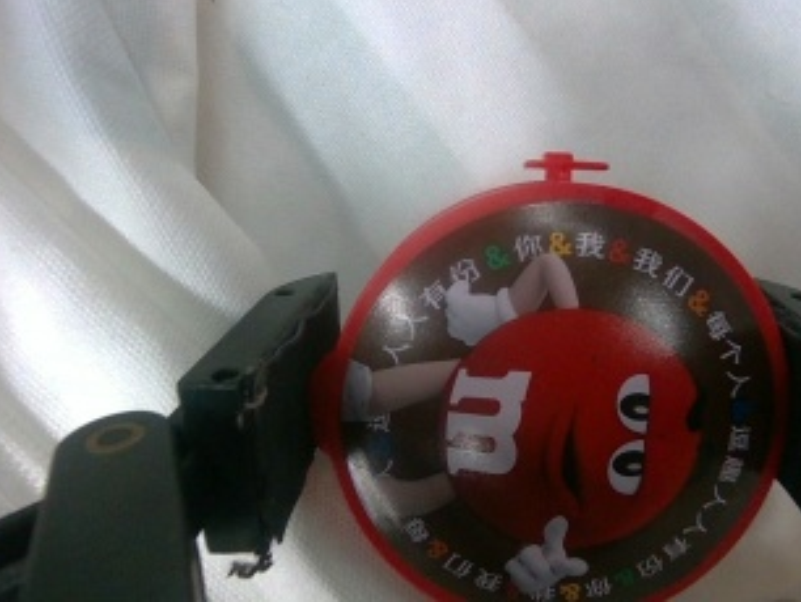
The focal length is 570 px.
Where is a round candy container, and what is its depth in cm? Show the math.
Location: (564, 399)
Edges: (395, 566), (719, 242)
Apparent size = √((719 - 395)² + (566 - 242)²) = 458 px
Physical size ≈ 5.6 cm
Depth = focal length · physical size / apparent size = 570 · 5.6 / 458 = 7.0 cm
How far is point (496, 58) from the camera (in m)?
0.142
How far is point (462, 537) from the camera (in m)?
0.070
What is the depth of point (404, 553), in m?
0.070
